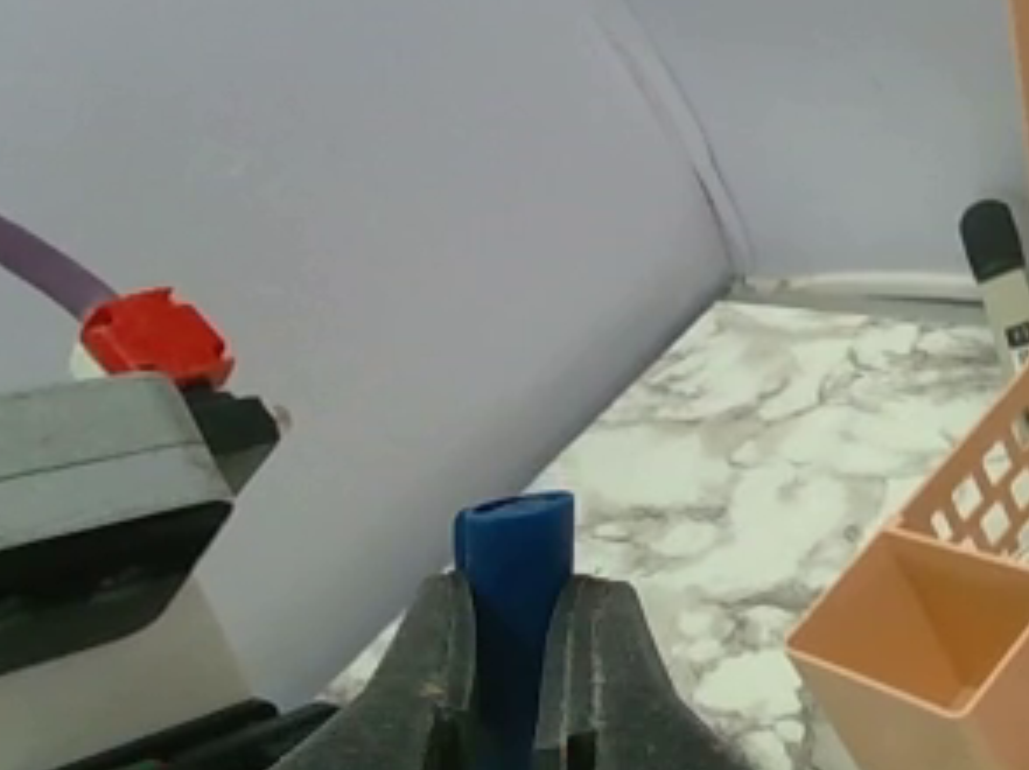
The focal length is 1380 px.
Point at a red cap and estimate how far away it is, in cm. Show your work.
Location: (148, 330)
Opposite edges: (87, 322), (225, 344)
Size in pixels = √((225 − 87)² + (344 − 322)²) = 140 px
Actual size ≈ 2.1 cm
Depth = focal length × actual size ÷ size in pixels = 1380 × 2.1 ÷ 140 = 20.7 cm
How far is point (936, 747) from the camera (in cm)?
45.0
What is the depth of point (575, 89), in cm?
86.5
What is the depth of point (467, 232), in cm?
83.6
